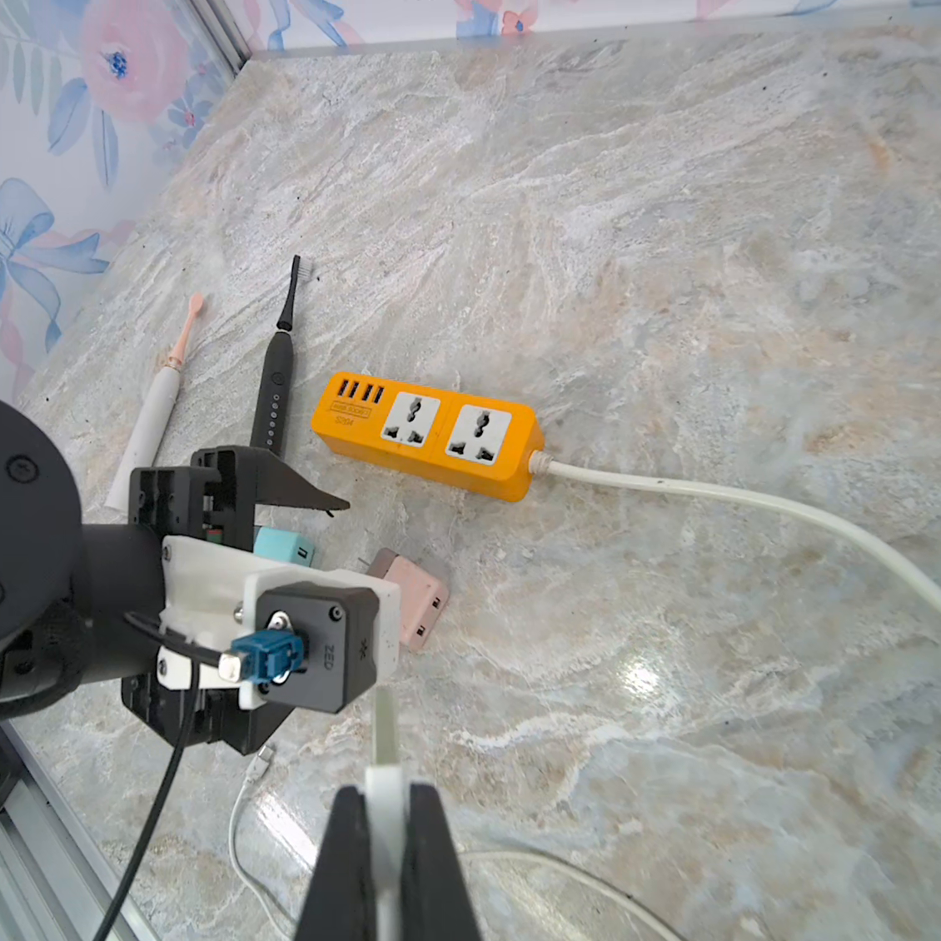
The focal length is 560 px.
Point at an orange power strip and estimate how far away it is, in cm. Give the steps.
Position in the image: (459, 440)
Edge pixels: (416, 475), (439, 390)
Size in the image = √((439 − 416)² + (475 − 390)²) = 88 px
Actual size ≈ 5.4 cm
Distance from the camera = focal length × actual size ÷ size in the image = 560 × 5.4 ÷ 88 = 34.4 cm
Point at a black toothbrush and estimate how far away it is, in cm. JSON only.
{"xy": [281, 349], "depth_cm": 46.5}
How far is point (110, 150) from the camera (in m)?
0.70
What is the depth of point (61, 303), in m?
0.72
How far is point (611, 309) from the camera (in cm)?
37.5
